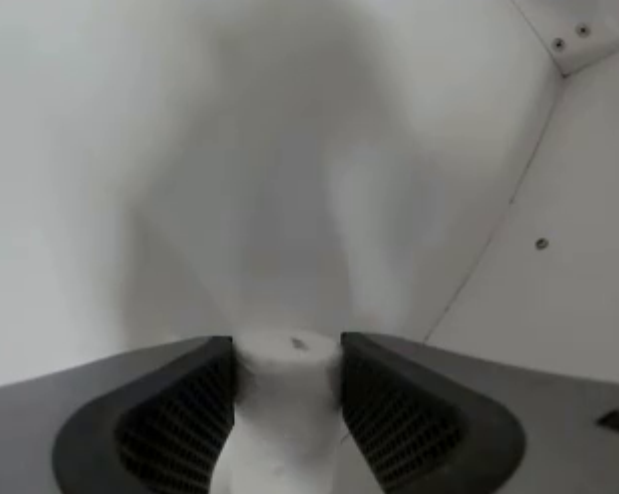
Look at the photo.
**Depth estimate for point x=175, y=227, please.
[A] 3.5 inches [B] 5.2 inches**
[B]

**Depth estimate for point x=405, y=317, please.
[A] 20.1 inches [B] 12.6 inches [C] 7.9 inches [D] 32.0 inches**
[C]

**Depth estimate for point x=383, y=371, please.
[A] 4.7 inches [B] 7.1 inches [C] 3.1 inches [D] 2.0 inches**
[C]

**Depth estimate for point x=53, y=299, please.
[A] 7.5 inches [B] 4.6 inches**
[B]

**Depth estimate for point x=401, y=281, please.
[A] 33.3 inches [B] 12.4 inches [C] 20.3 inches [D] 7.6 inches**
[D]

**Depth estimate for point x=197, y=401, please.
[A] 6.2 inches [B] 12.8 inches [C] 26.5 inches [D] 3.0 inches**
[D]

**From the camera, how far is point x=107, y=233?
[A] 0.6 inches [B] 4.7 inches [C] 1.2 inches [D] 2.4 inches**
[B]

